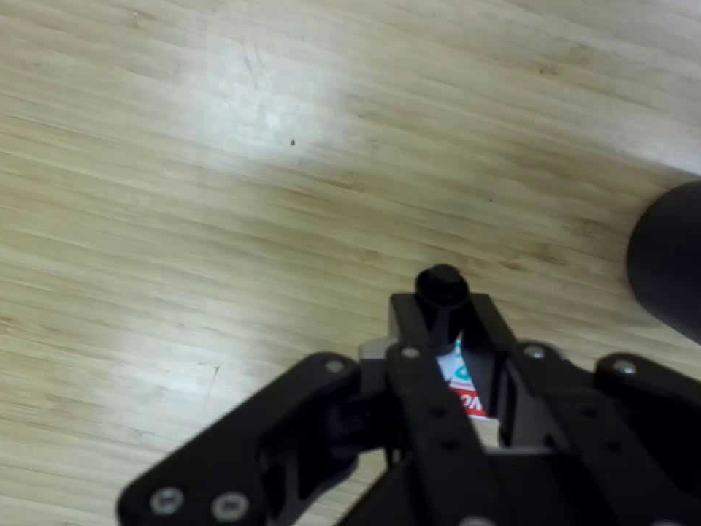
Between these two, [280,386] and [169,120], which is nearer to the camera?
[280,386]

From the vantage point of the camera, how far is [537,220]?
0.251 metres

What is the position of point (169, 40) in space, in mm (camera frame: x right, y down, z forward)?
(-76, -93, 224)

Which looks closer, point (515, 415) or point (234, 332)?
point (515, 415)

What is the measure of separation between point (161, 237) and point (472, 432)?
0.614 ft

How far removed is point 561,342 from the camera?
10.41 inches

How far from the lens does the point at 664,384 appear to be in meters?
0.114

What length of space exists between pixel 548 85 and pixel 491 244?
0.245 ft

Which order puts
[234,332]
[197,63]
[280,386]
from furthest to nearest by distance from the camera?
[234,332]
[197,63]
[280,386]

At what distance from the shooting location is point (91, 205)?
9.27 inches

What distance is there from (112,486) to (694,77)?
1.099 ft

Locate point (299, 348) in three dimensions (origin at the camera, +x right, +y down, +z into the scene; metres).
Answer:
(-0.025, 0.041, 0.255)

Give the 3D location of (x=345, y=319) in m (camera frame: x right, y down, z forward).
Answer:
(-0.002, 0.027, 0.254)

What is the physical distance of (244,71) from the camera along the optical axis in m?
0.229

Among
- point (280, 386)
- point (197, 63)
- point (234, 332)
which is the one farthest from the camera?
point (234, 332)

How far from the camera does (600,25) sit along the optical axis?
23.6cm

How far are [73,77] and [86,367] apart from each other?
5.08 inches

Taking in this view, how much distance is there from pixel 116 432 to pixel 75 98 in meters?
0.154

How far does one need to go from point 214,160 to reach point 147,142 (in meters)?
0.029

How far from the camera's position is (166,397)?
25.5 cm

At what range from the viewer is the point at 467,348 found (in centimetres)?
16.8

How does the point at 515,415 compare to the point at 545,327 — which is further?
the point at 545,327

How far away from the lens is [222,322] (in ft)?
0.820
